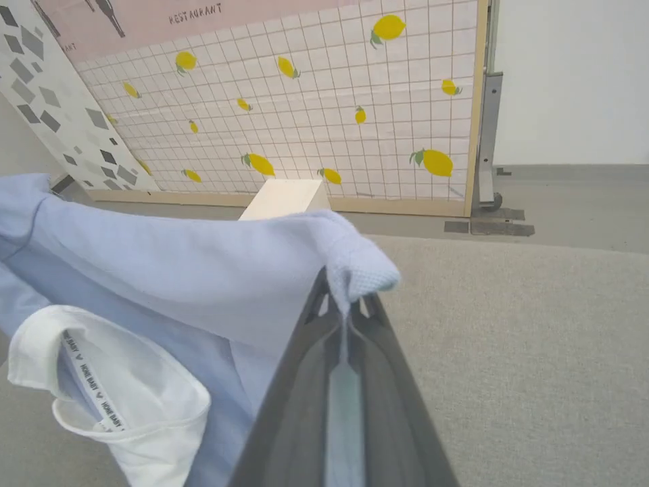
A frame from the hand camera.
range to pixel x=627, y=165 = 91.9 cm.
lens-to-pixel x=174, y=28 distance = 89.1 cm.
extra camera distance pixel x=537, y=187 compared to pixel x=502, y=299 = 61.0 cm.
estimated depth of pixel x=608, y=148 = 90.6 cm.
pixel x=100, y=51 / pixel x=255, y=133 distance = 53.8 cm.
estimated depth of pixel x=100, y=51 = 101.9 cm.
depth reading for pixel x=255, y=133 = 106.3 cm.
